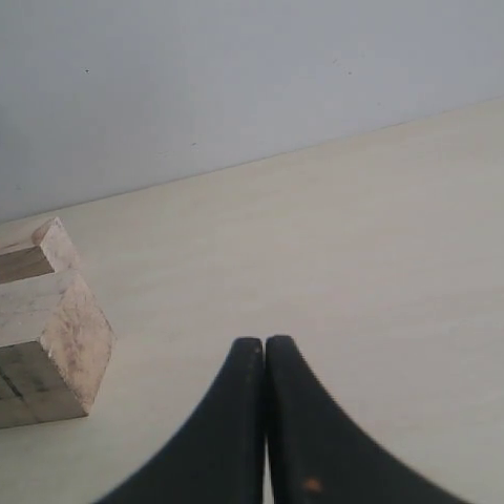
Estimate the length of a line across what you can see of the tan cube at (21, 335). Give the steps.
True size ~ 10.8 cm
Edges: (11, 283), (40, 422)
Size in the image = sqrt((40 - 11)**2 + (422 - 283)**2) = 142 px
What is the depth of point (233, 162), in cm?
67.6
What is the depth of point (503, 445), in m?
0.287
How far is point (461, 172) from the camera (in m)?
0.533
